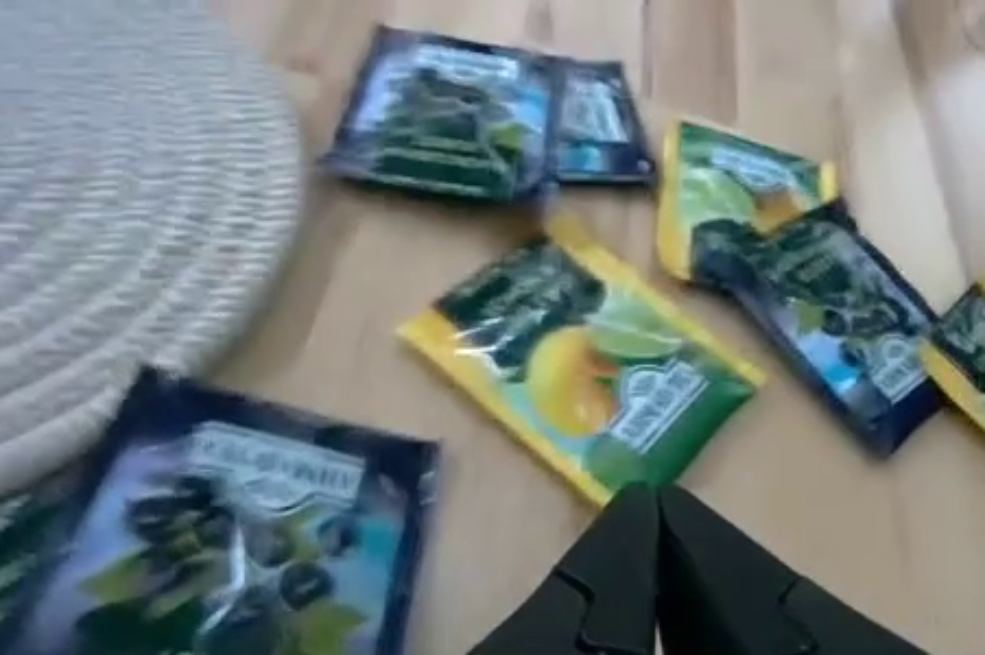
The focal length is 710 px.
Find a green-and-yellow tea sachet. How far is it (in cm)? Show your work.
Location: (601, 374)
Endpoints: (480, 271), (695, 452)
Span in the image = √((695 − 480)² + (452 − 271)²) = 281 px
Actual span ≈ 7.5 cm
Distance from the camera = focal length × actual span / span in the image = 710 × 7.5 / 281 = 19.0 cm
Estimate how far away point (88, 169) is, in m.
0.171
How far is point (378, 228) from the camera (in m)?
0.193
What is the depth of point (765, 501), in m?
0.178
